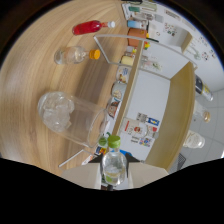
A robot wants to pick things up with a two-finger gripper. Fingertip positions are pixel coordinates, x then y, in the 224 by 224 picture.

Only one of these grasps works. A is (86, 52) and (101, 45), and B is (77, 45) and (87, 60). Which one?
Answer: B

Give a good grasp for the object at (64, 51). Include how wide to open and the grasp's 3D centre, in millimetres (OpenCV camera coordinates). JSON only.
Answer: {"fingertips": [[77, 45], [83, 66]], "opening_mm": 46, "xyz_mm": [-54, -97, 120]}

